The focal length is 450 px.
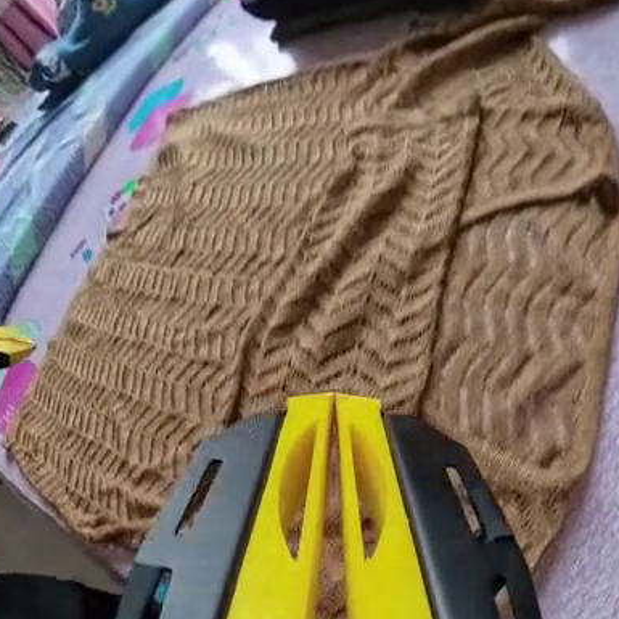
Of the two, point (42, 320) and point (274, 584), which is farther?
point (42, 320)

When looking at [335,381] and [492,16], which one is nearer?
[335,381]

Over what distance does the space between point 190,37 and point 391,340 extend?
3.154 feet

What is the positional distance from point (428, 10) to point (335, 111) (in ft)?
0.819

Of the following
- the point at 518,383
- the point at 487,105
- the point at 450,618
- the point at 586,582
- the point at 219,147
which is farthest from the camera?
the point at 219,147

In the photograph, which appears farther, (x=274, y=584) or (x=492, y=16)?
(x=492, y=16)

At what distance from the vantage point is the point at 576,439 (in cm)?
23.2

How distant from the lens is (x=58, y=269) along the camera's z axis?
2.236 feet

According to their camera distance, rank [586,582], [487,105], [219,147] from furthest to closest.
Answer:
[219,147]
[487,105]
[586,582]

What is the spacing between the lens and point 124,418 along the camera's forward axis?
1.350 feet

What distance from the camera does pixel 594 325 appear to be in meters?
0.259

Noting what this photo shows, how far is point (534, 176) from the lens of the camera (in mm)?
332

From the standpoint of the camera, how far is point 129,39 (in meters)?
1.051

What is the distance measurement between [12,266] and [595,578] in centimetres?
90.9

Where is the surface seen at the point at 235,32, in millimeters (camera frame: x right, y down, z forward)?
(-143, -549, 817)

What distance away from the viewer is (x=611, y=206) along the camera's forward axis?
285mm

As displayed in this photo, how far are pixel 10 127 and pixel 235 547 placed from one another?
6.341 ft

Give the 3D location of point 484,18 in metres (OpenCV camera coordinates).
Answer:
(0.191, -0.339, 0.447)

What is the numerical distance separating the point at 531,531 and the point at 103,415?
403mm

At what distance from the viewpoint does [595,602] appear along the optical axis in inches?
7.31

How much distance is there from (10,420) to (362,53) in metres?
0.681

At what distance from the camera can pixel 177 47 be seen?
0.948 meters

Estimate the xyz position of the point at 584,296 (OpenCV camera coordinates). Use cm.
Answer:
(18.1, -1.5, 27.0)
